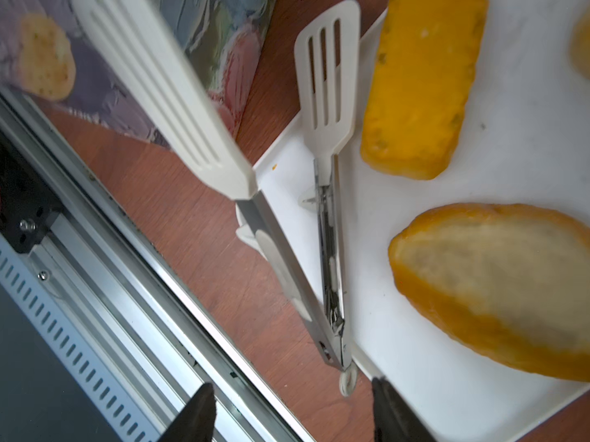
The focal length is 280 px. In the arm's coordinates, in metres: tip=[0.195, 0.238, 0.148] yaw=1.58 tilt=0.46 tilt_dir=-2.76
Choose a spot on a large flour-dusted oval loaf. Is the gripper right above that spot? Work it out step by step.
Large flour-dusted oval loaf: pixel (513, 289)
Where the gripper would land: (327, 301)
Error right in the image ≈ 0.103 m
Error up in the image ≈ 0.026 m
Image right, in the arm's axes = (cos(yaw), sin(yaw)) = (cos(1.58), sin(1.58)) = (-0.009, 1.000)
Image up, in the arm's axes = (-sin(yaw), cos(yaw)) = (-1.000, -0.009)
Move = error right × image right + error up × image up = 0.103 × (-0.009, 1.000) + 0.026 × (-1.000, -0.009) = (-0.027, 0.103) m
New position = tip + move = (0.195, 0.238) + (-0.027, 0.103) = (0.168, 0.341) m
Distance to move = √((-0.027)² + 0.103²) = 0.106 m
Lined up (within 0.02 m)? 0.106 ≥ 0.02, so no
